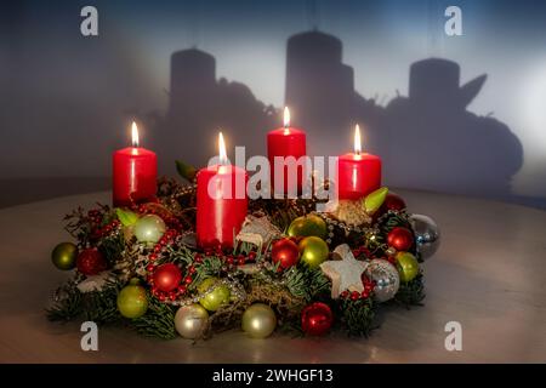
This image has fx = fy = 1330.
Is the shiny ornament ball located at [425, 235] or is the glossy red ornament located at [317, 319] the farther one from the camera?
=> the shiny ornament ball
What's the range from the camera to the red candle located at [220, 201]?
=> around 1.43 meters
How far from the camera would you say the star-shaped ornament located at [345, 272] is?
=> around 1.40 meters
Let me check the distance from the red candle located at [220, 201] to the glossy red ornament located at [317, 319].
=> around 0.18 meters
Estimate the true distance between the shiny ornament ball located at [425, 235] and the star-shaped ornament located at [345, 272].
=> around 0.20 meters
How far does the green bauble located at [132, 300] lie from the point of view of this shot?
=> around 1.38 meters
